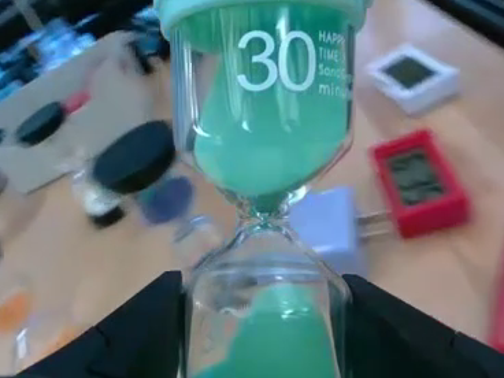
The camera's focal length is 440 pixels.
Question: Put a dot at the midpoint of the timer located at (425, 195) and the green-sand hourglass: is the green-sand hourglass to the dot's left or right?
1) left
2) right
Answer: 1) left

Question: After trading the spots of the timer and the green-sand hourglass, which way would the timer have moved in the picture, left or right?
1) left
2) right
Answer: 1) left

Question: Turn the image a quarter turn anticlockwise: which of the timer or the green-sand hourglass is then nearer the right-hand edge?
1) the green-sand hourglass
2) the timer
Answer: 2) the timer

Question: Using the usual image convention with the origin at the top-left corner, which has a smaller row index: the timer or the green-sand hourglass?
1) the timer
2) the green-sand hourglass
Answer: 2) the green-sand hourglass

